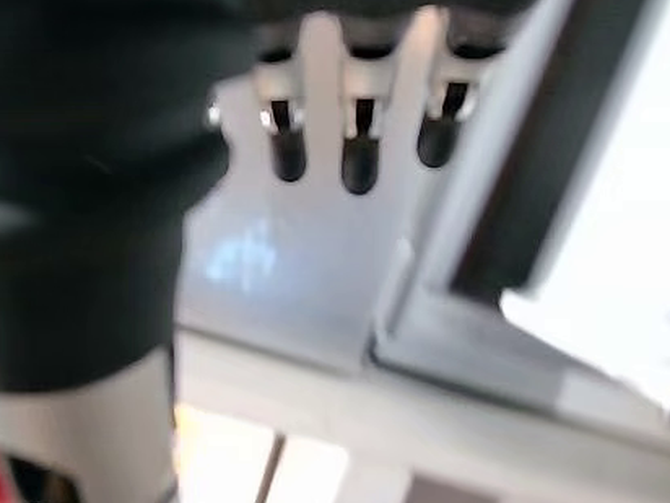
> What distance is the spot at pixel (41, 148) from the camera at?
2.0 inches.
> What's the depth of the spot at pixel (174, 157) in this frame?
2.4 inches.
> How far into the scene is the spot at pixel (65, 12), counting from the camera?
1.8 inches.
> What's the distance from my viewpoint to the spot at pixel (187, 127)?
2.4 inches.
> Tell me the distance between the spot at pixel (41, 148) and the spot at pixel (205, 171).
0.8 inches.
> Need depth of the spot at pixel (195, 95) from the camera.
2.4 inches.
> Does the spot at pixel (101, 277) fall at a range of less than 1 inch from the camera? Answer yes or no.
No.
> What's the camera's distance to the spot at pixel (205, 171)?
2.6 inches.
